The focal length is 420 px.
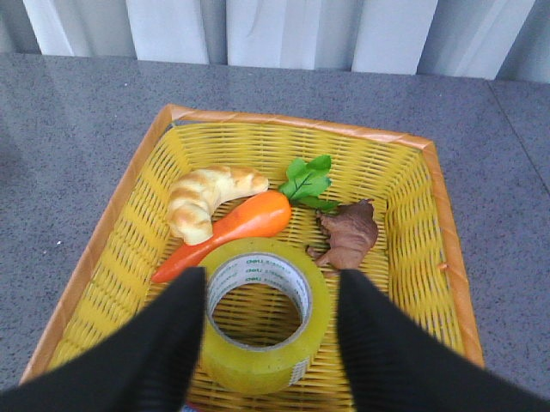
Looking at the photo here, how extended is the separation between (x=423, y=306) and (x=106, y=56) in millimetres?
536

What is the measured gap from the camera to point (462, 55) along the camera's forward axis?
1.976 feet

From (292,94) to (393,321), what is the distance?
529 millimetres

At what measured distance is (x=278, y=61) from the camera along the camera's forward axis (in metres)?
0.612

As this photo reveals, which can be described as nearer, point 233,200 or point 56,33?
point 233,200

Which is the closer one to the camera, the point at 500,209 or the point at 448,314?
the point at 448,314

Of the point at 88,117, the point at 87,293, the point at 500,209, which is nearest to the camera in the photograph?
the point at 87,293

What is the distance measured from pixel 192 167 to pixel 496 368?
336mm

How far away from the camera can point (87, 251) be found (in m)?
0.318

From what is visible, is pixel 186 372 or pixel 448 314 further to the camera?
pixel 448 314

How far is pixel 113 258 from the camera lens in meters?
0.337

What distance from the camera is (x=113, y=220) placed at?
1.134 feet

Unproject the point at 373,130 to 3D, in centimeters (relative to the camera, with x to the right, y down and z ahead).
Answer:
(10.5, -6.8, 44.0)

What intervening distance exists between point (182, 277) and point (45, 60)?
1.973 feet

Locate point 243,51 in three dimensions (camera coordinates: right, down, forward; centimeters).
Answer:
(-4.0, -20.4, 60.0)

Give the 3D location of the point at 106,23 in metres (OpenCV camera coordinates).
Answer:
(-0.236, -0.246, 0.608)

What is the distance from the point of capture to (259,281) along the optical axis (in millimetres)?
378

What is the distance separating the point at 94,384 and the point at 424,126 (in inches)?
21.73

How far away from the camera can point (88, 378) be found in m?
0.066

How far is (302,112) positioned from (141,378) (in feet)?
1.689

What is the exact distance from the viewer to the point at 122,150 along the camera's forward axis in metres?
0.492

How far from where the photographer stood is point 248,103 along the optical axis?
0.566 m

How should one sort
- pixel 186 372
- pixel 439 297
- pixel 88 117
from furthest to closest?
1. pixel 88 117
2. pixel 439 297
3. pixel 186 372
